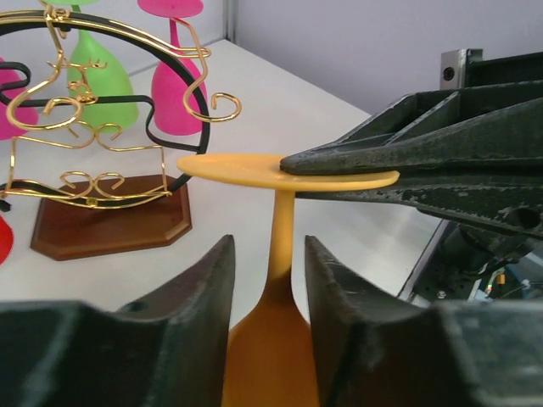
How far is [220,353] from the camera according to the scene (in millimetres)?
103

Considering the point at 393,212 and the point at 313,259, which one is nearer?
the point at 313,259

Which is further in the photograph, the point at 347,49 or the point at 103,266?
the point at 347,49

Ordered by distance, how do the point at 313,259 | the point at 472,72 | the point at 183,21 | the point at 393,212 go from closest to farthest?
the point at 313,259 < the point at 472,72 < the point at 183,21 < the point at 393,212

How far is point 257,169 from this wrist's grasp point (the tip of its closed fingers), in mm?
44

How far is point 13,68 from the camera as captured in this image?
302 mm

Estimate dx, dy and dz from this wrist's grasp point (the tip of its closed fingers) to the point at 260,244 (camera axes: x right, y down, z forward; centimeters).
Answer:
(-1.9, 4.2, 34.8)

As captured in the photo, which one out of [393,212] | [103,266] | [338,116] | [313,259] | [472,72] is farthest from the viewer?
[338,116]

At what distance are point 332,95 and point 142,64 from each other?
0.456m

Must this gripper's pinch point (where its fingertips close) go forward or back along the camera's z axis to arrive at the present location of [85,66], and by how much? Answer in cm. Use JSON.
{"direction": "forward", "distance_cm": 17.0}

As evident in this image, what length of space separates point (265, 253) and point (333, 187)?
0.391 m

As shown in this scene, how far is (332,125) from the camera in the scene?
0.707 m

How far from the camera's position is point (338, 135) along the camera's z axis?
688 mm

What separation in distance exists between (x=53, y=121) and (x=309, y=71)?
0.591 metres

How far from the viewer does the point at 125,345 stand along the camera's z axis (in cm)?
4.5

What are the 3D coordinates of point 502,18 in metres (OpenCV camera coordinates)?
(0.390, -0.317, 0.557)

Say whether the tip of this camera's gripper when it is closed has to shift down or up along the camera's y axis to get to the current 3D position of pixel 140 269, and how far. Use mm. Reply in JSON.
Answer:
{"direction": "down", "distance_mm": 71}

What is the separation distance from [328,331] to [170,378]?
41 mm

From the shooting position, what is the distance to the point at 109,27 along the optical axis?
0.295 meters

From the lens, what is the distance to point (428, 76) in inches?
26.86

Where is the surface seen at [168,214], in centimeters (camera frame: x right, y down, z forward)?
(-15.9, 1.5, 49.6)

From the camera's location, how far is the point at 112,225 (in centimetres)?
47.2

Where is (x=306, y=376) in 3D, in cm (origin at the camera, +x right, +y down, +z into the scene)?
(1.2, 6.5, 12.5)

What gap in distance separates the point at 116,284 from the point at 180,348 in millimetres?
425

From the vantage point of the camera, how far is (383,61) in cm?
72.1

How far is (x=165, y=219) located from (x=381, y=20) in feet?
1.924

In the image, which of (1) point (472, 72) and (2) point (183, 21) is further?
(2) point (183, 21)
